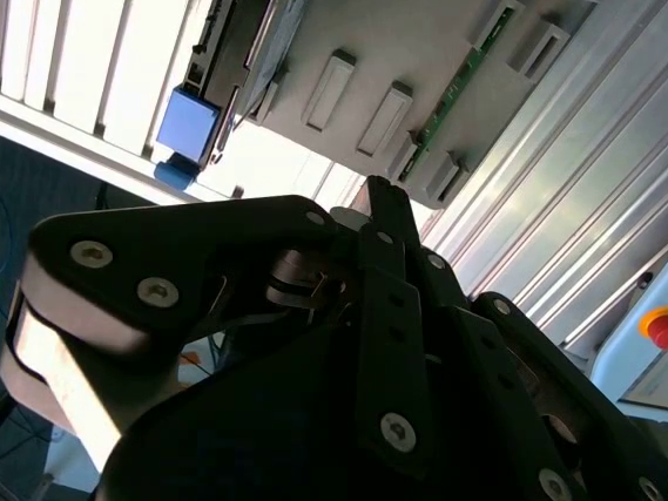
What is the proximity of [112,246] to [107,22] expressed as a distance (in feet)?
1.044

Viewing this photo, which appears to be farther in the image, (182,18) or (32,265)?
(182,18)

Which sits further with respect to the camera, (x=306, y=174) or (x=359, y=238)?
(x=306, y=174)

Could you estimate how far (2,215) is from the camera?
142.2 centimetres

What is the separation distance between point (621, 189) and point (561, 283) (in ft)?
0.330

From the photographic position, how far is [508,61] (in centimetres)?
31.7

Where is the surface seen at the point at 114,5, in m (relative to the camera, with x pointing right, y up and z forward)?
(-0.153, 0.171, 0.321)

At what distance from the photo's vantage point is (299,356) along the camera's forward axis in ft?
0.270

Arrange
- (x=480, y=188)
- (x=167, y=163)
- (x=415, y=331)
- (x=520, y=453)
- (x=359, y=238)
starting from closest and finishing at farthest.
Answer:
(x=520, y=453), (x=415, y=331), (x=359, y=238), (x=167, y=163), (x=480, y=188)

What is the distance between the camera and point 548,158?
0.362 metres

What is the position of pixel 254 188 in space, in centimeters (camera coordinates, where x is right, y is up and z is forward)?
(-6.7, 5.3, 39.4)

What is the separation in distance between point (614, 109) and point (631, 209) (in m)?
0.092

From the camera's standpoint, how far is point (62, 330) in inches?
3.07

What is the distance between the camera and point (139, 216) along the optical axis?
0.303ft

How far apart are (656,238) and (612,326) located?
0.337 ft

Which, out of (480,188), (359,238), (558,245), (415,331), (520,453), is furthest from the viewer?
(558,245)

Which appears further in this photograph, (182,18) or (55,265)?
(182,18)

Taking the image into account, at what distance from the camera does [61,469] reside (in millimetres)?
1974

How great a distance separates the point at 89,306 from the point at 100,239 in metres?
0.015

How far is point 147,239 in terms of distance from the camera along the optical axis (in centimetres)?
8.8

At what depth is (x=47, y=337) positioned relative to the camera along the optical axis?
3.09 inches

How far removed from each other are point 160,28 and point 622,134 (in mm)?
354

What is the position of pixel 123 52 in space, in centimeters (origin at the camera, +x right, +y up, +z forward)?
(-15.4, 14.6, 33.9)
